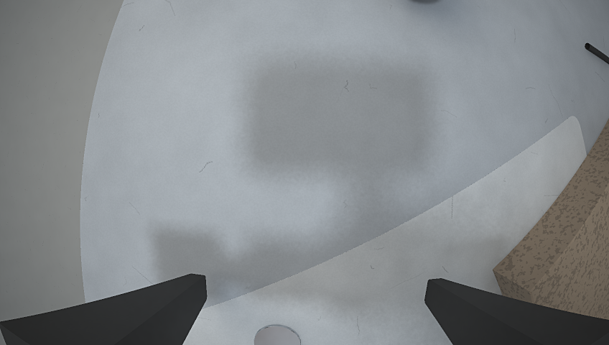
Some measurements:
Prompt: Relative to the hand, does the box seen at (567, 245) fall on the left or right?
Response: right

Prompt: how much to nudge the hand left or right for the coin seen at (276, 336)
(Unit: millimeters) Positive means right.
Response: -21

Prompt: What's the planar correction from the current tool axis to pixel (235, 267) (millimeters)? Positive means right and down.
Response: (-40, -8)

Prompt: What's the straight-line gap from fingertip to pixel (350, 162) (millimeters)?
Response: 61

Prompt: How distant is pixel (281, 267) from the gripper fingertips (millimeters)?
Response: 23

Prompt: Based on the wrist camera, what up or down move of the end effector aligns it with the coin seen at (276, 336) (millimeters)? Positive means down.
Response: 31

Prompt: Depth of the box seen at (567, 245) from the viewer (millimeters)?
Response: 95

